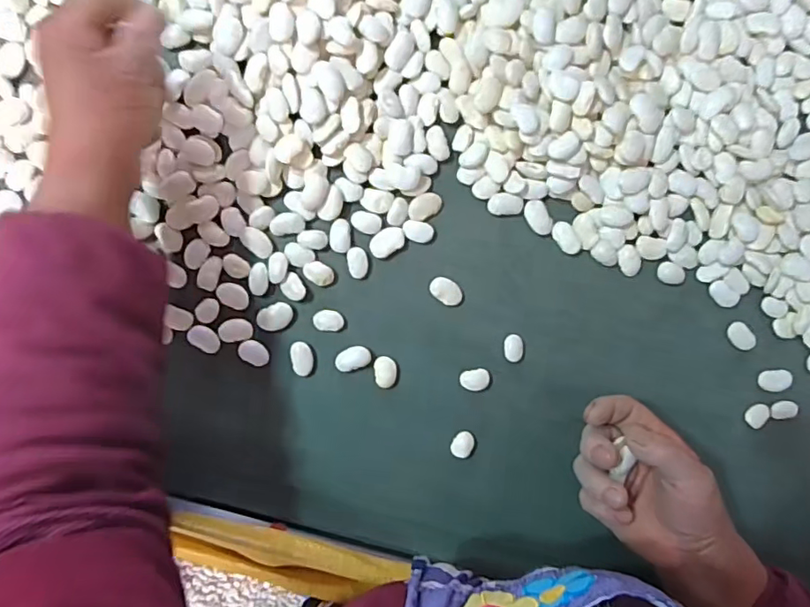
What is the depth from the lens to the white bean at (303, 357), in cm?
40.1
